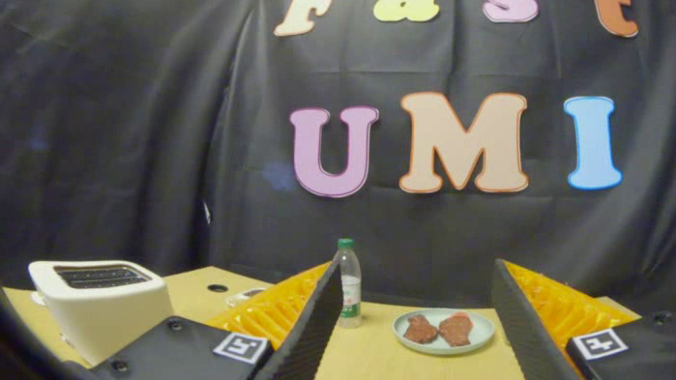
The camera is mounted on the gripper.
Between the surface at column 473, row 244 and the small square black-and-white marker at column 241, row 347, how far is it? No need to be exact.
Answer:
88 centimetres
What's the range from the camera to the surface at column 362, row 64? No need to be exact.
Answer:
100 centimetres
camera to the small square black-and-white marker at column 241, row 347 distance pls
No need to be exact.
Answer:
8 centimetres
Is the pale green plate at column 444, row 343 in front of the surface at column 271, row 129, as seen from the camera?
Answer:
yes
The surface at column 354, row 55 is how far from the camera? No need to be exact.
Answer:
101 centimetres
